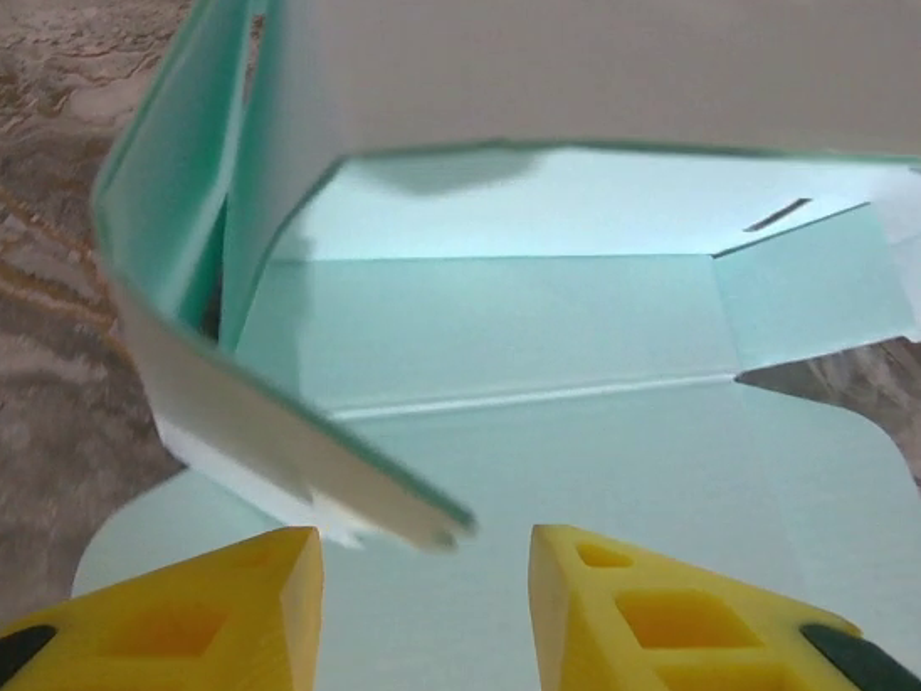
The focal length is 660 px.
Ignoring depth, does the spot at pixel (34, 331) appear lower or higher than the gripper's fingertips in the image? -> Higher.
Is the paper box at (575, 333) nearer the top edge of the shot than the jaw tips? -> Yes.
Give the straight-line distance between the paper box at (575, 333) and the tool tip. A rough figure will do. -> 11 cm.
